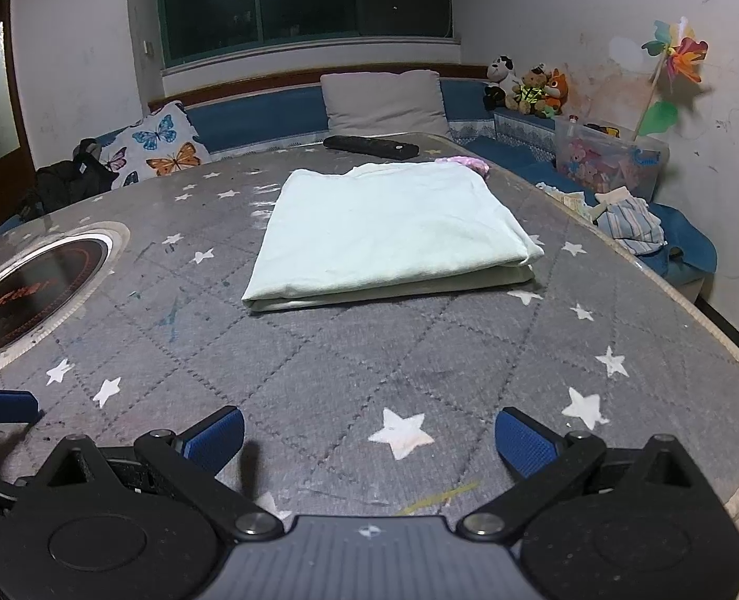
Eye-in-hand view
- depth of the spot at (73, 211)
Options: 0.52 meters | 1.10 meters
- 0.52 meters
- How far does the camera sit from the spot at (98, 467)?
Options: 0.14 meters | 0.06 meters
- 0.06 meters
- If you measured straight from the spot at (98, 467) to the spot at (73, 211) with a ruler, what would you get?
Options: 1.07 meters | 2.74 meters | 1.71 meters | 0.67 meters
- 0.67 meters
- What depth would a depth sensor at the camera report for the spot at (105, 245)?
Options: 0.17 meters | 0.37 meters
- 0.37 meters
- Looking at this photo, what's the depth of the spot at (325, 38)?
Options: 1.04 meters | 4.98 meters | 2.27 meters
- 2.27 meters
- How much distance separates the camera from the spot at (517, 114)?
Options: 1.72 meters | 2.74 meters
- 1.72 meters
